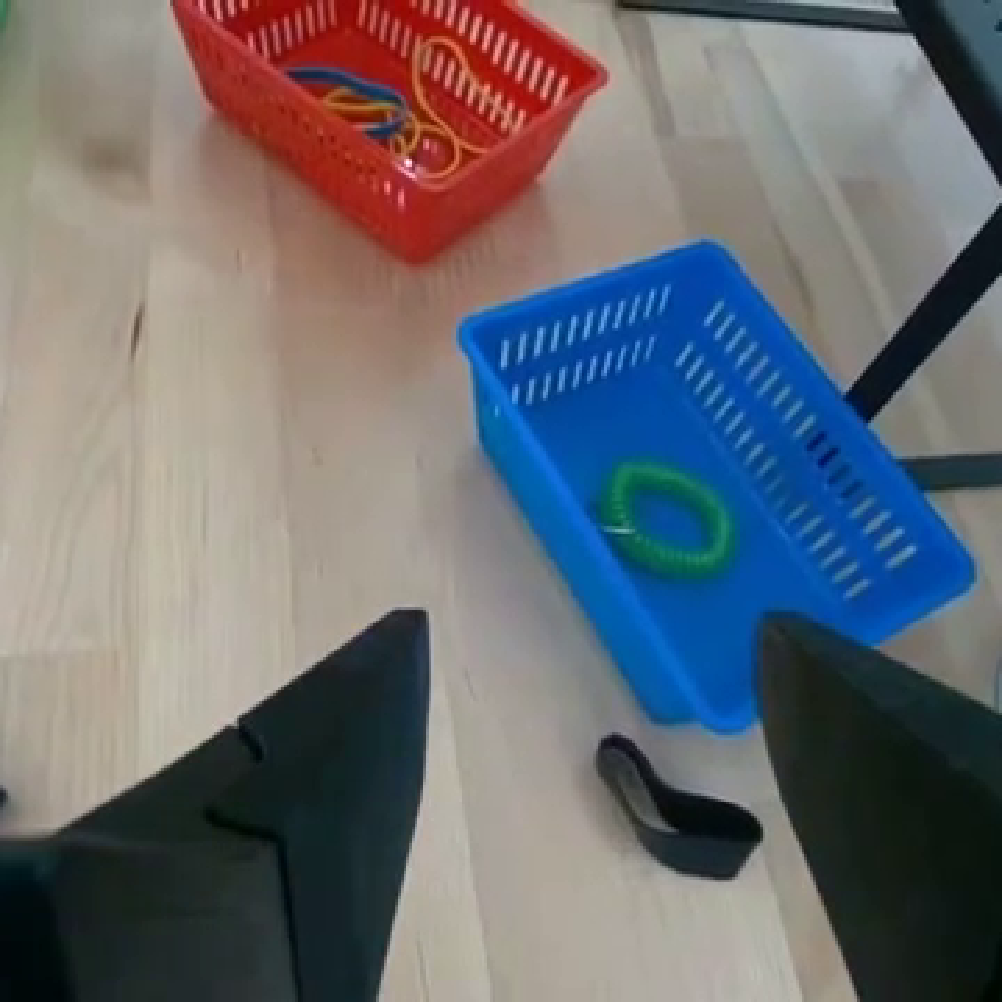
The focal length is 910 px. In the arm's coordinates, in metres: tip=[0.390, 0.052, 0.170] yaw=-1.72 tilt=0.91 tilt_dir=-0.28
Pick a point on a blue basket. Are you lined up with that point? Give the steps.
Blue basket: pixel (858, 560)
Where the gripper would land if it went straight down: (446, 873)
Error right in the image: about 0.140 m
Error up in the image: about 0.105 m
Image right, in the arm's axes = (cos(yaw), sin(yaw)) = (cos(-1.72), sin(-1.72)) = (-0.149, -0.989)
Image up, in the arm's axes = (-sin(yaw), cos(yaw)) = (0.989, -0.149)
Move = error right * image right + error up * image up = 0.140 * (-0.149, -0.989) + 0.105 * (0.989, -0.149) = (0.083, -0.154) m
New position = tip + move = (0.390, 0.052) + (0.083, -0.154) = (0.473, -0.102) m
Length of the move = sqrt(0.083^2 + (-0.154)^2) = 0.175 m
Lined up (within 0.02 m)? 0.175 >= 0.02, so no
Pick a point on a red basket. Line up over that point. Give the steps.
Red basket: pixel (471, 126)
Where the gripper would land if it went straight down: (446, 873)
Error right in the image: about -0.005 m, after correcting for the viewing angle (in raw pixels, the point is right of the landing spot)
Error up in the image: about 0.326 m
Image right, in the arm's axes = (cos(yaw), sin(yaw)) = (cos(-1.72), sin(-1.72)) = (-0.149, -0.989)
Image up, in the arm's axes = (-sin(yaw), cos(yaw)) = (0.989, -0.149)
Move = error right * image right + error up * image up = -0.005 * (-0.149, -0.989) + 0.326 * (0.989, -0.149) = (0.323, -0.044) m
New position = tip + move = (0.390, 0.052) + (0.323, -0.044) = (0.713, 0.008) m
Length of the move = sqrt(0.323^2 + (-0.044)^2) = 0.326 m
Lined up before moving (within 0.02 m)? 0.326 >= 0.02, so no
